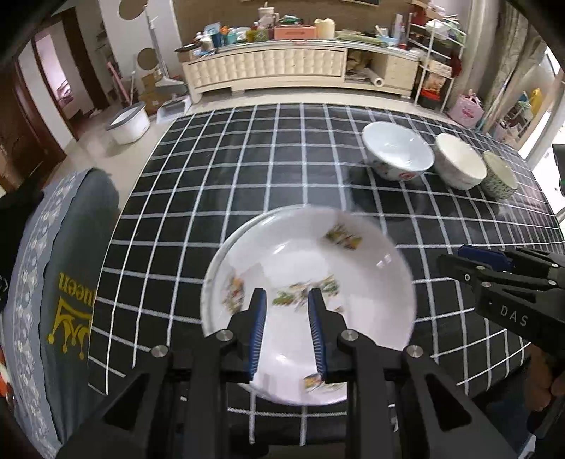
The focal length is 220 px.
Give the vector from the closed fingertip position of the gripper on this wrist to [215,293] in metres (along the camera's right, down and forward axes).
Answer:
(-0.060, 0.014, 0.044)

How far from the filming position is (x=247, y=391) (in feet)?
0.563

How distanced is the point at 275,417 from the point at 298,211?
0.210 meters

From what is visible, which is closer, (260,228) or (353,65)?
(260,228)

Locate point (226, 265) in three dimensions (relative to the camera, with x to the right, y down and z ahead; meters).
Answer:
(-0.053, 0.025, 0.187)

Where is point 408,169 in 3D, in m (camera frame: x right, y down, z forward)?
(0.156, -0.086, 0.234)

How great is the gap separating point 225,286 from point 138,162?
128.9 centimetres

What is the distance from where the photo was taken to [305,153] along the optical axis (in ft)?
1.069

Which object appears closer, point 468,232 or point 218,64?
point 468,232

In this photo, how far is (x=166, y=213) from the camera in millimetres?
280

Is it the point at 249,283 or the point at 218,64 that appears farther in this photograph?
the point at 218,64

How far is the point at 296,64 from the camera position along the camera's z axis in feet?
3.700

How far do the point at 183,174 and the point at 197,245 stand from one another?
14.3 centimetres

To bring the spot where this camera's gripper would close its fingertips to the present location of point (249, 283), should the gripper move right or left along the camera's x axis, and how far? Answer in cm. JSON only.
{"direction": "left", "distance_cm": 3.4}

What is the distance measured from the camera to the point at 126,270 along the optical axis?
238 mm

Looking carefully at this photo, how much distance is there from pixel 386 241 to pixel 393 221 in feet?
0.288

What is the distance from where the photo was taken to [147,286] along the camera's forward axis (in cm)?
22.8

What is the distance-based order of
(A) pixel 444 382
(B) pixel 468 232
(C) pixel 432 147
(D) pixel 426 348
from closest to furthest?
(A) pixel 444 382, (D) pixel 426 348, (B) pixel 468 232, (C) pixel 432 147

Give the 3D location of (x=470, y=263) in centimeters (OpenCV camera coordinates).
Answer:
(13.7, 2.0, 11.6)

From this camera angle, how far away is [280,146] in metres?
0.337

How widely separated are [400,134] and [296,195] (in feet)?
0.670

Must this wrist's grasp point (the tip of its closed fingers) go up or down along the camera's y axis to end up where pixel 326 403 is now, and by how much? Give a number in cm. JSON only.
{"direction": "down", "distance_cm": 9.0}

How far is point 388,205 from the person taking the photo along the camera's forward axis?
0.893 feet

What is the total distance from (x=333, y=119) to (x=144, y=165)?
1.247 feet

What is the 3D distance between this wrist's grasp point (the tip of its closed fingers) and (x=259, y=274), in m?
0.080

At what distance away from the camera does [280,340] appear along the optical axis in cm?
18.5

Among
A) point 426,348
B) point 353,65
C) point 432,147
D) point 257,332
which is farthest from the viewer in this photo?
point 353,65
